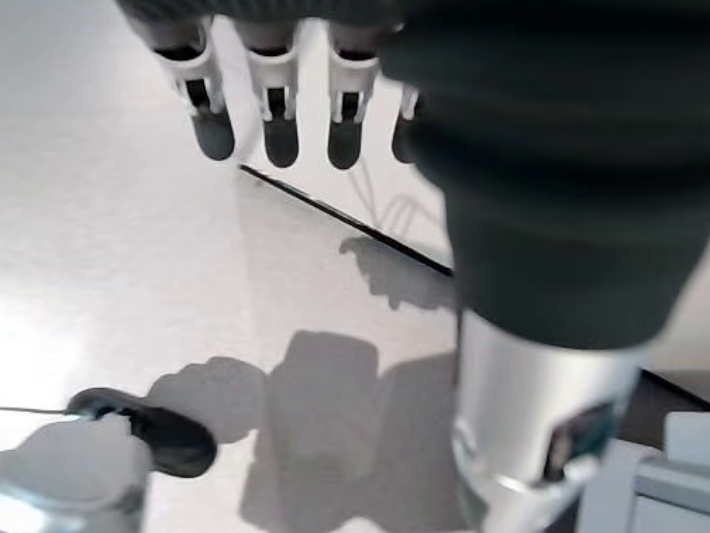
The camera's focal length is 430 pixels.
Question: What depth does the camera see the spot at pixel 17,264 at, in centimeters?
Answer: About 49 cm

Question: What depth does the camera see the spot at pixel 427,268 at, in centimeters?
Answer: About 71 cm

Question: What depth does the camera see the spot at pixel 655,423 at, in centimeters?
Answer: About 76 cm

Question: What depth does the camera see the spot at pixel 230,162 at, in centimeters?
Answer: About 64 cm

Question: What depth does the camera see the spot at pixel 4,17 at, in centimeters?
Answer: About 57 cm

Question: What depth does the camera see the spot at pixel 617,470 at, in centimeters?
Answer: About 61 cm

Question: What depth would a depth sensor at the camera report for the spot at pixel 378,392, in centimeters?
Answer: About 63 cm

